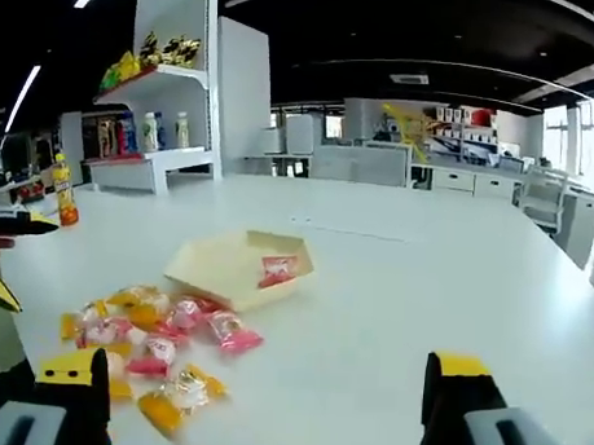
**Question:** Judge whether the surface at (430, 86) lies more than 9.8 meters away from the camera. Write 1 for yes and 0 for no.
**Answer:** 0

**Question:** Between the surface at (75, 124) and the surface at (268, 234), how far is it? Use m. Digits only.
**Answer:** 6.873

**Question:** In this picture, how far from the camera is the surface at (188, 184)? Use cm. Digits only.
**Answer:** 118.8

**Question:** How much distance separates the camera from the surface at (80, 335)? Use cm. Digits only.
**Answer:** 21.2

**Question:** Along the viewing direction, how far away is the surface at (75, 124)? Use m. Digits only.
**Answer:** 4.493

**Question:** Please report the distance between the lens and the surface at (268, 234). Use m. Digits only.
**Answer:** 0.465

